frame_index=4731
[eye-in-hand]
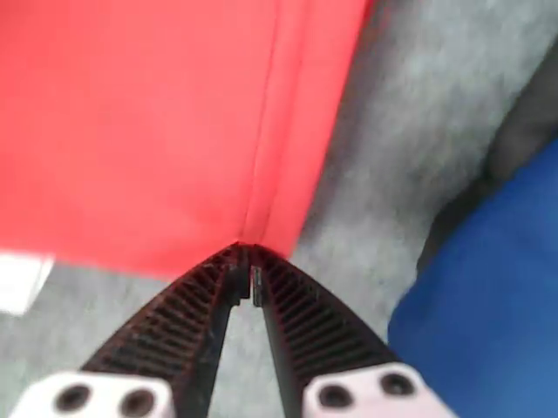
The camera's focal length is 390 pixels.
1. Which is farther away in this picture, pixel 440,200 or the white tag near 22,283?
It's the white tag near 22,283.
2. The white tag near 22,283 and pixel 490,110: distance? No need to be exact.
Around 18 cm, point to point.
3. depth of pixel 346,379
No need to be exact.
8 cm from the camera.
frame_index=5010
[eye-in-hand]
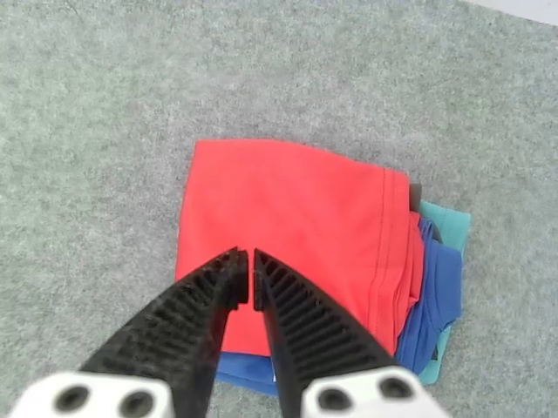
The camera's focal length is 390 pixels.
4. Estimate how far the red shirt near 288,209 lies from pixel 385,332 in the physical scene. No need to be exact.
I get 10 cm.
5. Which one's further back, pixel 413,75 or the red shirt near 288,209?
Pixel 413,75 is further.
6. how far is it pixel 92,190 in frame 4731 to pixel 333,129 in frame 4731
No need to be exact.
It comes to 8 cm.
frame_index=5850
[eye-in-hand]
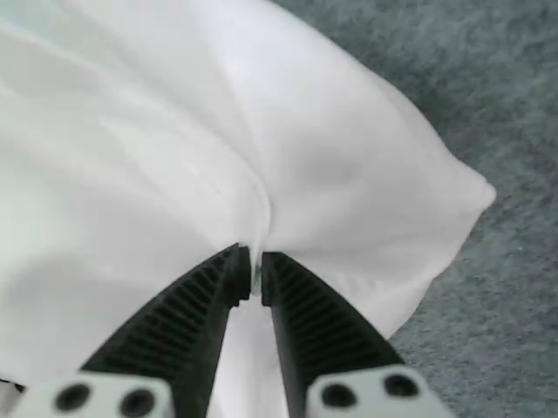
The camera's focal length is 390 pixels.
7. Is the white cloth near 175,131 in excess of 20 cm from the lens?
No.
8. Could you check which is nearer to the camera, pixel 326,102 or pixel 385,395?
Looks like pixel 385,395.
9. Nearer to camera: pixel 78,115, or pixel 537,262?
Pixel 78,115 is the nearer one.
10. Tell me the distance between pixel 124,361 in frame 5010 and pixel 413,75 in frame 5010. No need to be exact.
Straight line: 36 cm.
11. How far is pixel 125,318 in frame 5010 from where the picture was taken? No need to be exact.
It's 29 cm away.
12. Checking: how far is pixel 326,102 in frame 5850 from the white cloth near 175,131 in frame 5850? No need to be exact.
Around 4 cm.
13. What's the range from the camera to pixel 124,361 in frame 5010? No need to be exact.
Roughly 8 cm.
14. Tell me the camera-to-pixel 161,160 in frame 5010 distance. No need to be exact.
It's 31 cm away.
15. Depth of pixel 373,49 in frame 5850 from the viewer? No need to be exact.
Close to 10 cm.
